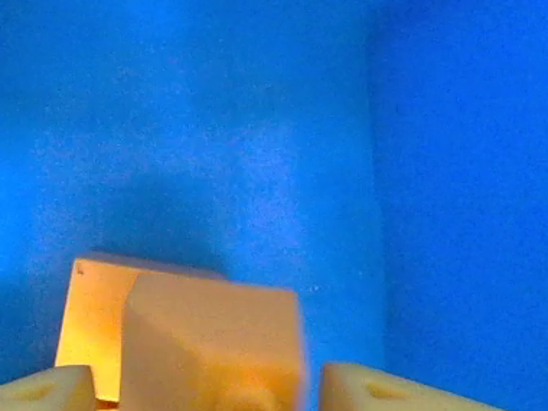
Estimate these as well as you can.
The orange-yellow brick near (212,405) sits 11 millimeters from the gripper's fingertips.
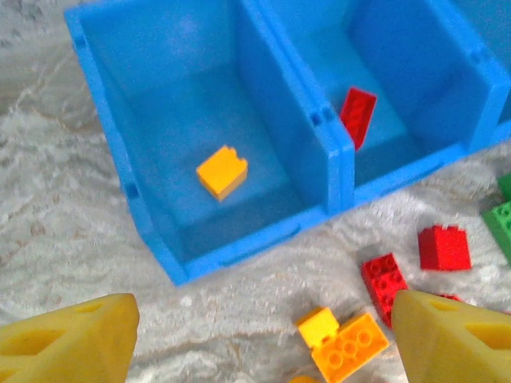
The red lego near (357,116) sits 290 millimeters from the gripper's fingertips.
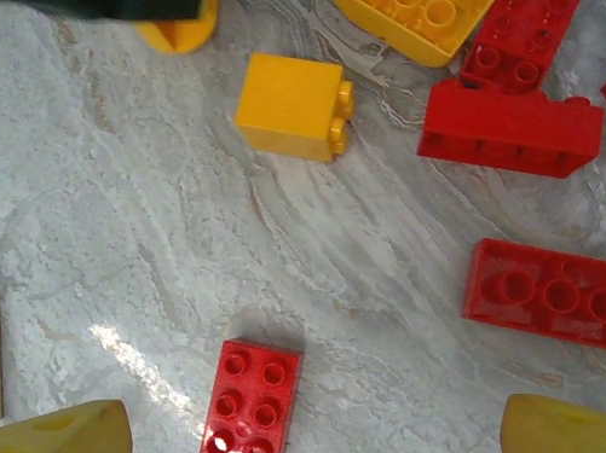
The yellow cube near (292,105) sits 130 millimeters from the gripper's fingertips.
